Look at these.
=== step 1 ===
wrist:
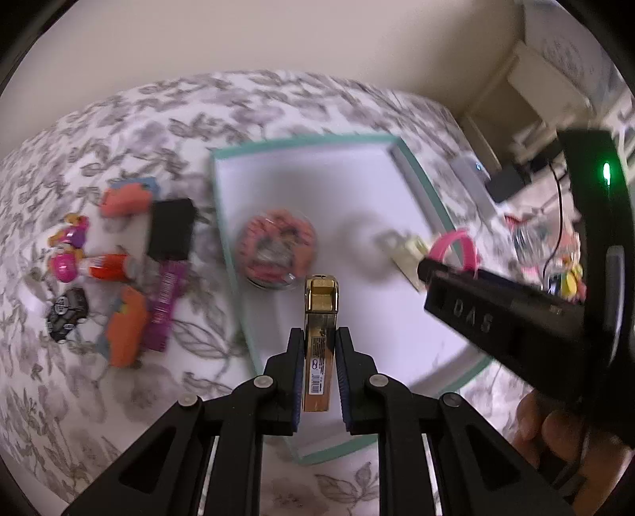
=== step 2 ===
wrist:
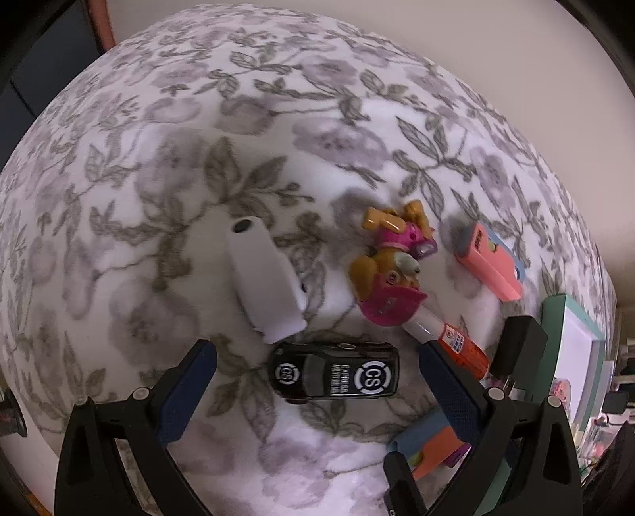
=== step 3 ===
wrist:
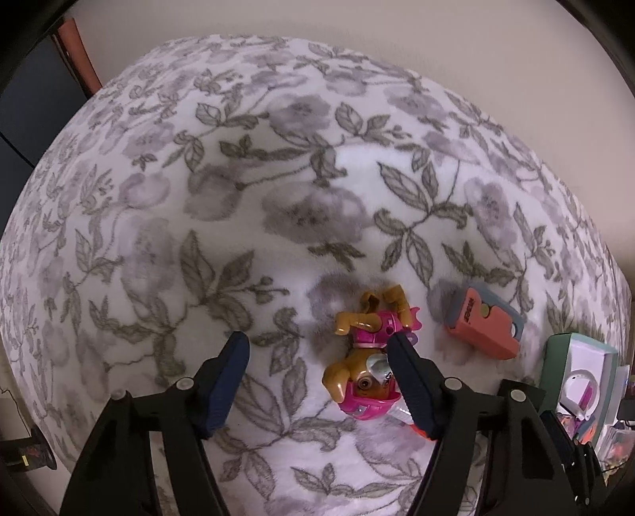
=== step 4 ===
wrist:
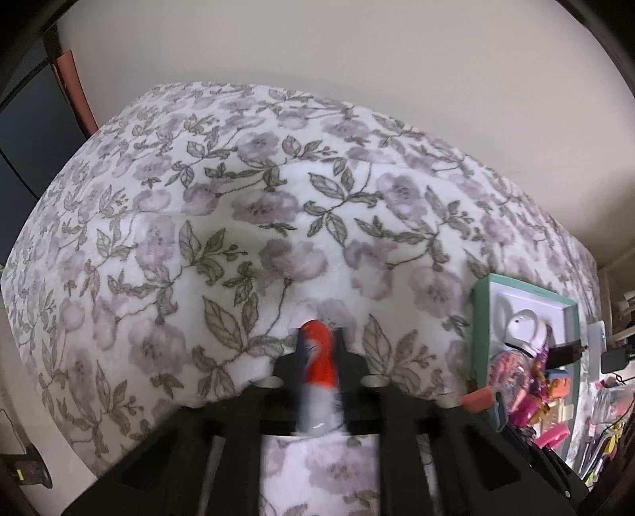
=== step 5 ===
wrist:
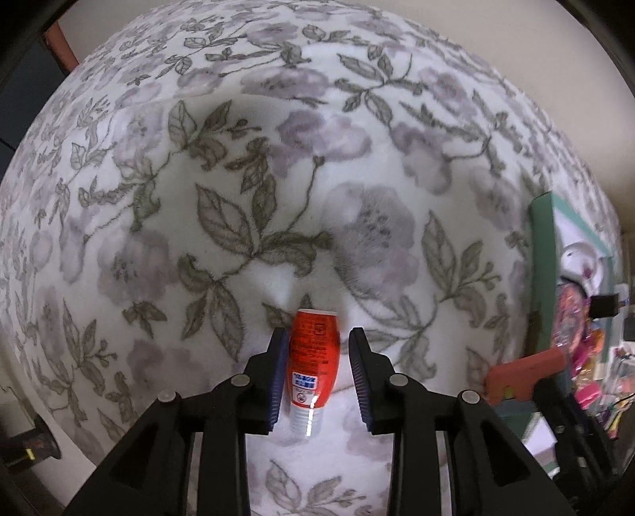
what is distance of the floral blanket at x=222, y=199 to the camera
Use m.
0.144 m.
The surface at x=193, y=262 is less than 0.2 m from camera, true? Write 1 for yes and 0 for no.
1
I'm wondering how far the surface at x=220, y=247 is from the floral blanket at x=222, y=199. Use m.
0.032 m.
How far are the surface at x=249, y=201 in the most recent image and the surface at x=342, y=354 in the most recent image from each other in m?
0.109 m.
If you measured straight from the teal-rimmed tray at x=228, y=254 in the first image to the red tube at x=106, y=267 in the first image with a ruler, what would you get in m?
0.126 m.
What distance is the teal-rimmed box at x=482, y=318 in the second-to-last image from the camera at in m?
0.209 m.
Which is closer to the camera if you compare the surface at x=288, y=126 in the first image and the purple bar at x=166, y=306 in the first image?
The purple bar at x=166, y=306 in the first image.
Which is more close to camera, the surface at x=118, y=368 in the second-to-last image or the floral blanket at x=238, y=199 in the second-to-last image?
The surface at x=118, y=368 in the second-to-last image.
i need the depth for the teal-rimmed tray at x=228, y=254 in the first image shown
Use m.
0.184 m.
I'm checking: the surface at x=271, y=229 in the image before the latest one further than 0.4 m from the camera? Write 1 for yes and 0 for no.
0
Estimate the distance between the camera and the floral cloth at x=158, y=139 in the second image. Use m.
0.145 m.
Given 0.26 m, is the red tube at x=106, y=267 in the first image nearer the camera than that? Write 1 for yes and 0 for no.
1
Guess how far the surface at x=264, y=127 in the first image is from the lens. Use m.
0.269 m.
